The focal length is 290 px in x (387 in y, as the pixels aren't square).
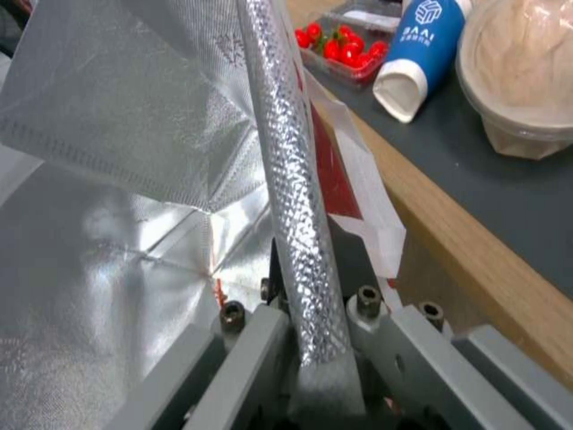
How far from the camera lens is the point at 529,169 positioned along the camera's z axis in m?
0.26

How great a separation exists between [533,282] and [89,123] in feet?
1.07

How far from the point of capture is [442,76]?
12.75 inches

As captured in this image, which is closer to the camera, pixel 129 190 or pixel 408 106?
pixel 129 190

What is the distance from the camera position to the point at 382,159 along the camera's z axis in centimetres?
31.0

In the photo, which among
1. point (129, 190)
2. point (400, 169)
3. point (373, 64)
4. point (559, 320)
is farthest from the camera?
point (373, 64)

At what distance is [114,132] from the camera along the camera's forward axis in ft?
0.70

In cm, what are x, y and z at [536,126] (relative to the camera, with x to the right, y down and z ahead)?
(17.6, -4.8, 20.2)

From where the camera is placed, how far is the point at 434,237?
0.803 ft

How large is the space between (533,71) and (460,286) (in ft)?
0.61

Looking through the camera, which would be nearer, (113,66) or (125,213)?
(113,66)

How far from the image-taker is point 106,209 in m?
0.24

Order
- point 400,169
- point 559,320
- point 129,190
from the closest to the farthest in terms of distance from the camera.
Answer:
1. point 559,320
2. point 129,190
3. point 400,169

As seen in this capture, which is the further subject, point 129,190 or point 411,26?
point 411,26

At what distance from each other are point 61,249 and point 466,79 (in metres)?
0.36

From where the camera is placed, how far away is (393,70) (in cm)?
30.3

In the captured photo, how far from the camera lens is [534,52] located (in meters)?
0.29

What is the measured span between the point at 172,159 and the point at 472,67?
283mm

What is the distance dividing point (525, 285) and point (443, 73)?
7.70 inches

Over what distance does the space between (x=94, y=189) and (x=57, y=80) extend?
0.08 meters

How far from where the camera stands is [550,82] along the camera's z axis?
265mm

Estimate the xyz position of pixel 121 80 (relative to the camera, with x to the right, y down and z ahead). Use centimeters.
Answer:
(-11.3, -7.0, 19.6)

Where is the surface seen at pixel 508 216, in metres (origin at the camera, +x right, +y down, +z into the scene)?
(0.183, -0.001, 0.237)
